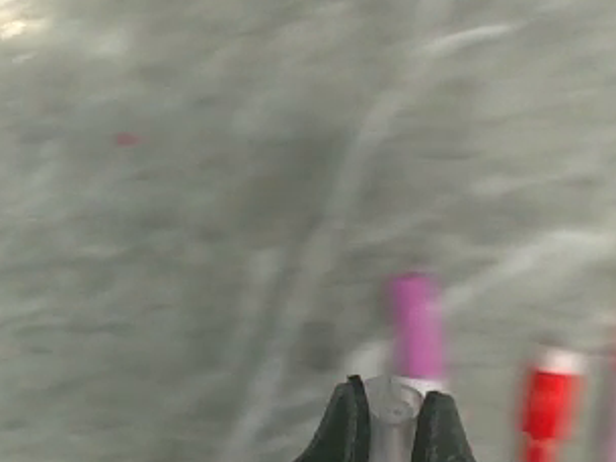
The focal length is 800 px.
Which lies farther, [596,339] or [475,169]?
[596,339]

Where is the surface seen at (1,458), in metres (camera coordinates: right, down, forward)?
(-0.076, 0.058, 0.208)

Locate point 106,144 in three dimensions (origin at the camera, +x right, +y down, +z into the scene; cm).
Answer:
(-4.8, -2.0, 20.5)

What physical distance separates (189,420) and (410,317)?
0.069 m

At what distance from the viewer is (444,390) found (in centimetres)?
24.4

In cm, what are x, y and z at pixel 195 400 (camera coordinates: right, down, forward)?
(-3.0, 4.6, 22.1)

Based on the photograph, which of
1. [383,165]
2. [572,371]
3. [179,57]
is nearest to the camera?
[179,57]

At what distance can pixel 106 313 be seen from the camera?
0.211 m

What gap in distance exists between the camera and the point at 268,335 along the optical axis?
0.224 meters

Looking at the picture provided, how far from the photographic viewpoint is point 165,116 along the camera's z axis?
0.208m

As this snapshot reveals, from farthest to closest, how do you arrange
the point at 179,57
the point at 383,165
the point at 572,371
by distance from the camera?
1. the point at 572,371
2. the point at 383,165
3. the point at 179,57

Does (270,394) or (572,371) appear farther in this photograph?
(572,371)

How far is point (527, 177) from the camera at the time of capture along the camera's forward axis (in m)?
0.242

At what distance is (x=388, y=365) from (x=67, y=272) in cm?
9.3

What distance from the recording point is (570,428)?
263mm

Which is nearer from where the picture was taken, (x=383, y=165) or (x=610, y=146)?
(x=383, y=165)

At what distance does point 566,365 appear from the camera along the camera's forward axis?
0.811ft

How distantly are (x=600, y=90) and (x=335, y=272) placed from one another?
104 mm

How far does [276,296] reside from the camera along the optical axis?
22.4cm

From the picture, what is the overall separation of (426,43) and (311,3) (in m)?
0.034

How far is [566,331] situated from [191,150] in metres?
0.134

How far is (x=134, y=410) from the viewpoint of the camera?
0.216 metres

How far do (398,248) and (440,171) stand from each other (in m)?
0.026
